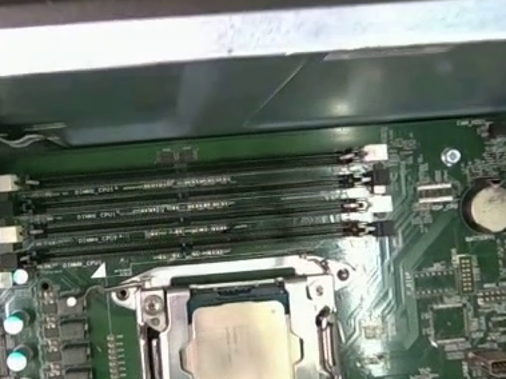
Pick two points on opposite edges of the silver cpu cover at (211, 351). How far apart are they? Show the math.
Actual span ≈ 8.2 cm
Opposite edges: (140, 357), (337, 341)
Span in the image = √((337 - 140)² + (357 - 341)²) = 198 px
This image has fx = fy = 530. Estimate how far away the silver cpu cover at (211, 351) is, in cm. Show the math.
Distance from the camera = focal length · actual span / span in the image = 530 · 8.2 / 198 = 21.9 cm
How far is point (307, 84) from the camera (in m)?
0.150
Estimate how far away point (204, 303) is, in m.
0.218
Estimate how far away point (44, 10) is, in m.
0.075
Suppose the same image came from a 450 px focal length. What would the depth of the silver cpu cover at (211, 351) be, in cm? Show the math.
Distance from the camera = focal length · actual span / span in the image = 450 · 8.2 / 198 = 18.6 cm
